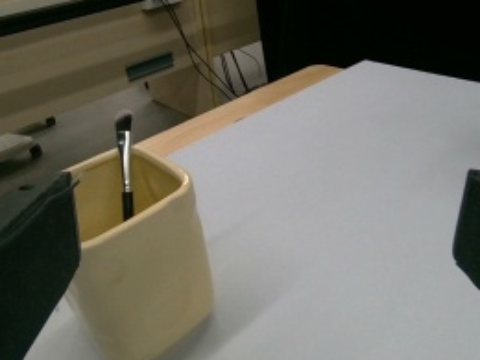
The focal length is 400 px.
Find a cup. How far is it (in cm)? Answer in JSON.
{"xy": [139, 277], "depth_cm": 21.4}
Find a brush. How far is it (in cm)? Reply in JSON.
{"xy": [126, 163], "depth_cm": 25.9}
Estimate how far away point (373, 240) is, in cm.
32.0
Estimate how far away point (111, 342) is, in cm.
23.1
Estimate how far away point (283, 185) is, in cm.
39.9
